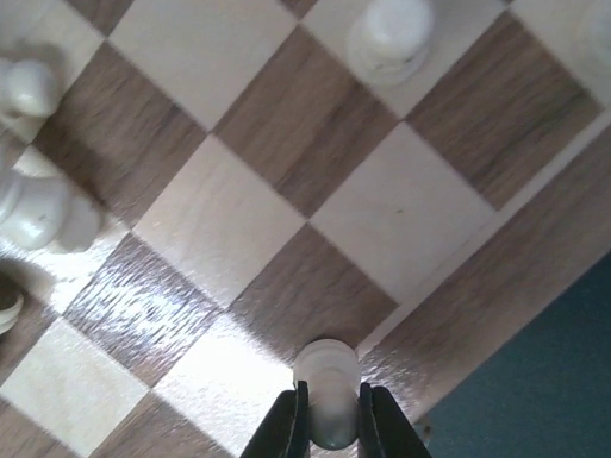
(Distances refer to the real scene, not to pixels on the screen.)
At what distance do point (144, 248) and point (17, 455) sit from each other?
0.074 meters

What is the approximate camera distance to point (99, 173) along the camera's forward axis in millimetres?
110

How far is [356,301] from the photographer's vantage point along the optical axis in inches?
4.36

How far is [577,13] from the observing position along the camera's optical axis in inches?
3.71

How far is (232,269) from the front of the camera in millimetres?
112

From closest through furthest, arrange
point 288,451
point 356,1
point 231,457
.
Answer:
1. point 288,451
2. point 356,1
3. point 231,457

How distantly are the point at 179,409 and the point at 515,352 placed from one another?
0.097 m

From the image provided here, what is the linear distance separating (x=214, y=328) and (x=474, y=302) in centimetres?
6.3

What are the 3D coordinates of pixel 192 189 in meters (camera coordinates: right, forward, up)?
(-0.026, 0.109, 0.009)

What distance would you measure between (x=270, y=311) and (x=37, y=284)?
59 millimetres

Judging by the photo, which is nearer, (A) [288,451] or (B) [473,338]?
(A) [288,451]

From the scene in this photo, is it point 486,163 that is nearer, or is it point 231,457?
point 486,163

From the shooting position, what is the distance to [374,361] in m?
0.113

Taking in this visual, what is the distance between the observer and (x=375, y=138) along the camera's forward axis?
0.338ft

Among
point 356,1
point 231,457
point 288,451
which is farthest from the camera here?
point 231,457

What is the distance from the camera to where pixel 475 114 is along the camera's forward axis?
0.328 ft

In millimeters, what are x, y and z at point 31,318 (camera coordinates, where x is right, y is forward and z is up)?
(-70, 119, -23)

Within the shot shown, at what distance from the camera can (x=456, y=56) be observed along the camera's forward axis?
9.8cm

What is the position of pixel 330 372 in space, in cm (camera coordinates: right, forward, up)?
(0.5, 9.9, -3.1)

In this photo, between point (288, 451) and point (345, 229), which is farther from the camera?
point (345, 229)

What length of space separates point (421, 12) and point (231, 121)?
48mm

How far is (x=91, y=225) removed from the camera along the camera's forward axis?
4.36 inches

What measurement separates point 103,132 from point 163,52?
0.023m
